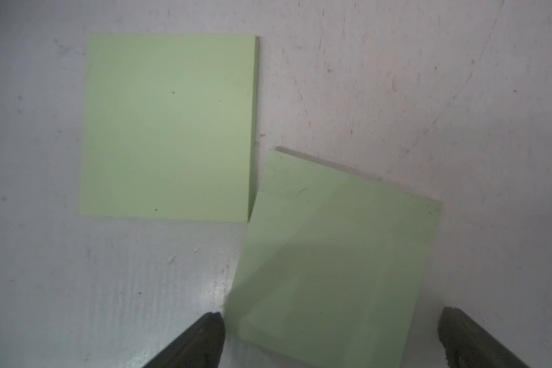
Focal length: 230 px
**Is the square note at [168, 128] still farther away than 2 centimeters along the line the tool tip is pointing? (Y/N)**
Y

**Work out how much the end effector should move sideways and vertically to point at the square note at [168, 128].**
The offset is 6.9 centimeters left and 6.5 centimeters up.

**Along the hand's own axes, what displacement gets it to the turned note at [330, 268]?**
Looks like 0.4 centimeters right, 1.6 centimeters up and 1.0 centimeters forward.

